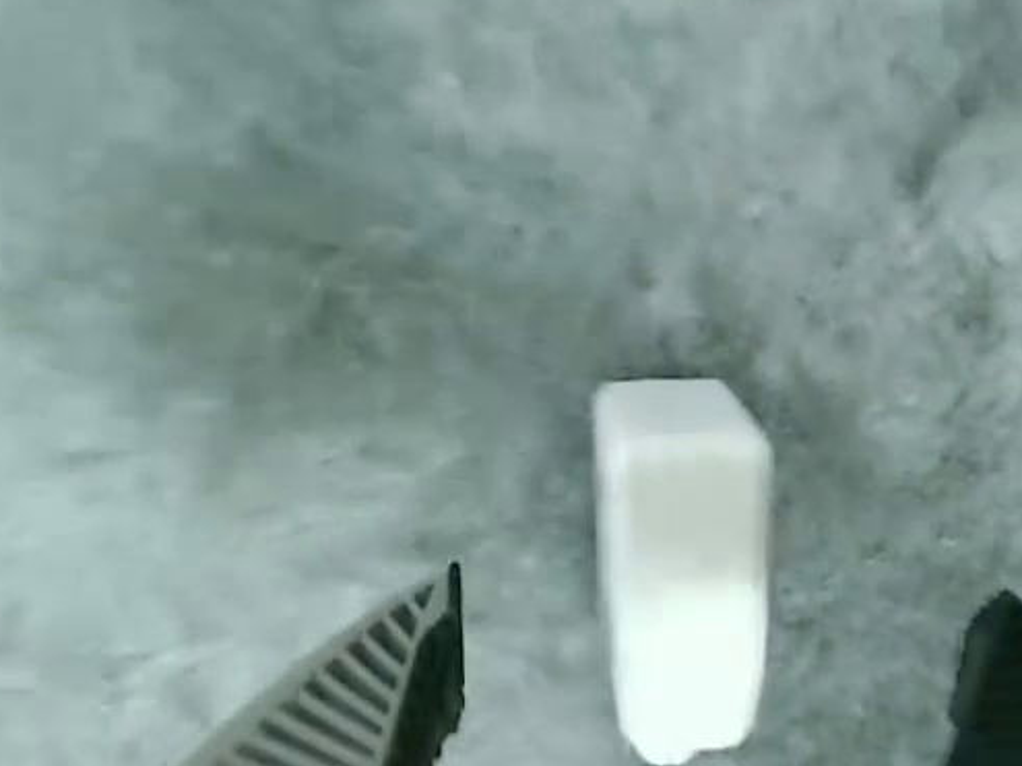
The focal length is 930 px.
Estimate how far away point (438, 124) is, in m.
0.134
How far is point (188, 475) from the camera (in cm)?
15.4
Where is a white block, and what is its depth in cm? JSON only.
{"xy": [682, 562], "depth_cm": 12.3}
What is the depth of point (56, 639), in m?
0.167
